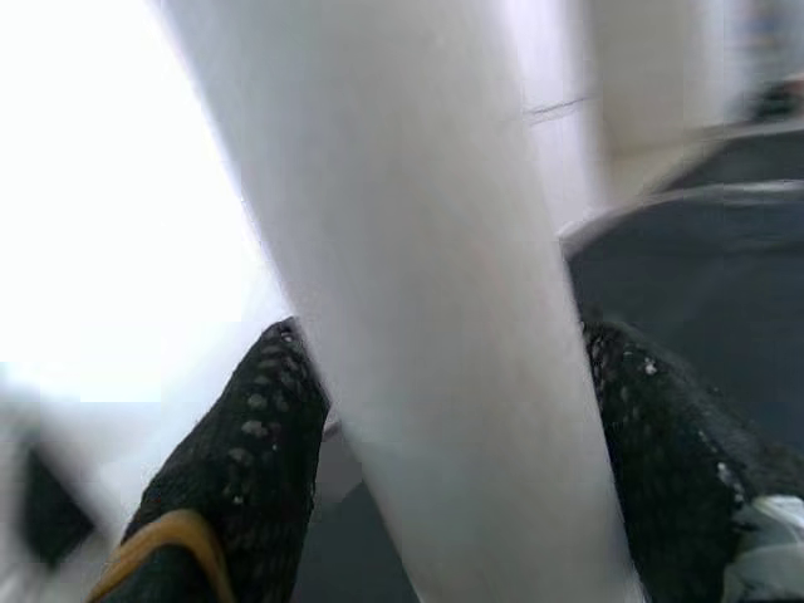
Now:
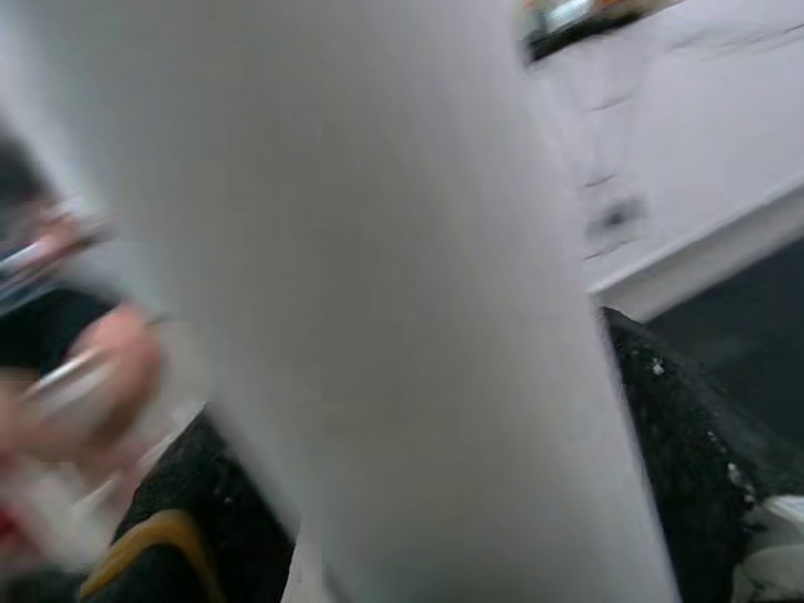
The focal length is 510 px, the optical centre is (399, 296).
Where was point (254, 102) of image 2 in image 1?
out of view
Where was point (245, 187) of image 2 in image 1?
out of view
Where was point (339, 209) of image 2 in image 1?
out of view
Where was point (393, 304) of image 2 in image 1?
out of view
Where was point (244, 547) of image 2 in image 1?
on the gripper
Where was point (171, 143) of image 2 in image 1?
out of view
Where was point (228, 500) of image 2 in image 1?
on the gripper
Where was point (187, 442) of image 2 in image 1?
on the gripper
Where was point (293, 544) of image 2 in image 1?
on the gripper
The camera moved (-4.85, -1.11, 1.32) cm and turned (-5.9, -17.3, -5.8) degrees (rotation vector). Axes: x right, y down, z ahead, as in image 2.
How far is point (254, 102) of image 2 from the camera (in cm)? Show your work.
Same point in image 1: out of view, so can't triangulate
Estimated depth: about 4.0 cm
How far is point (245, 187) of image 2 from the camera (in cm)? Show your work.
Same point in image 1: out of view, so can't triangulate
Estimated depth: about 4.2 cm
